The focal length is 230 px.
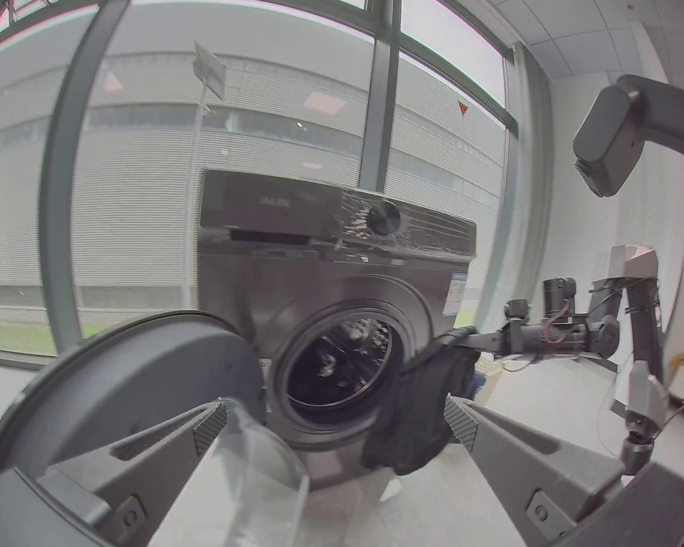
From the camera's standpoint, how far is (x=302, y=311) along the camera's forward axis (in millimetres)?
383

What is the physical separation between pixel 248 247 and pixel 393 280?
0.271 metres

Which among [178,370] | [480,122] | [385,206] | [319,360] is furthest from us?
[480,122]

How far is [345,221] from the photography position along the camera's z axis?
0.365 m

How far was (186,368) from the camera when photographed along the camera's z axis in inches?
5.44

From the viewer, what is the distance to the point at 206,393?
16.8cm

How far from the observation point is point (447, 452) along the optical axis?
70.6cm

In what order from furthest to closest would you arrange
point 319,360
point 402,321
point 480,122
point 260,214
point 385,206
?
point 480,122 > point 319,360 > point 402,321 > point 385,206 > point 260,214

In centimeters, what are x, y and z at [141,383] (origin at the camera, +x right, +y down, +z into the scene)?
(-11.3, 6.2, 9.5)

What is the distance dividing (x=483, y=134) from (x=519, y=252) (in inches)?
38.33

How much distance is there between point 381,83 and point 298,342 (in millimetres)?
1297

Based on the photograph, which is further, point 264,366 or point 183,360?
point 264,366

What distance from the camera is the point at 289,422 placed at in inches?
16.84

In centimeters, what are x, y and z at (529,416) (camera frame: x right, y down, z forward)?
(101.9, 74.6, 90.3)

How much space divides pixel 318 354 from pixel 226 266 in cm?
57.2

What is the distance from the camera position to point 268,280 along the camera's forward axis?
34.0 cm

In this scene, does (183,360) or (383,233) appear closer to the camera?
(183,360)

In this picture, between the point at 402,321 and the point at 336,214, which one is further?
the point at 402,321

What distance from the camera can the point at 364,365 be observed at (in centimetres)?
74.2

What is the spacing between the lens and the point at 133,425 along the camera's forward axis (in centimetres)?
8.4

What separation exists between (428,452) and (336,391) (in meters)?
0.336

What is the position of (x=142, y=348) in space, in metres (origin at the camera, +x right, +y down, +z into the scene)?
(-0.122, 0.045, 0.108)

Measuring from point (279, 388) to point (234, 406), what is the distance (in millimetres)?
182
